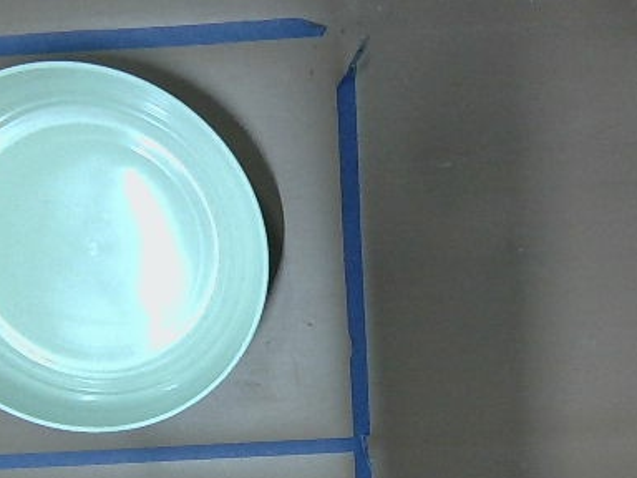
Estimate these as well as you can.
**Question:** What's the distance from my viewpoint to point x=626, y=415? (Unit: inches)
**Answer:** Estimated at 17.4 in.

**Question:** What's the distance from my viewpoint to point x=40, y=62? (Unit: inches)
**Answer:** About 15.2 in from the camera.

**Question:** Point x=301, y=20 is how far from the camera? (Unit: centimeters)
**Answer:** That's 39.5 cm.

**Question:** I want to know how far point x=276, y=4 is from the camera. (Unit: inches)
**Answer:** I'd estimate 15.5 in.

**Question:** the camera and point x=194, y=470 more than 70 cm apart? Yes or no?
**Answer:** No

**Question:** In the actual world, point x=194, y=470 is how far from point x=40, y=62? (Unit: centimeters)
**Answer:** Around 24.4 cm, point to point.

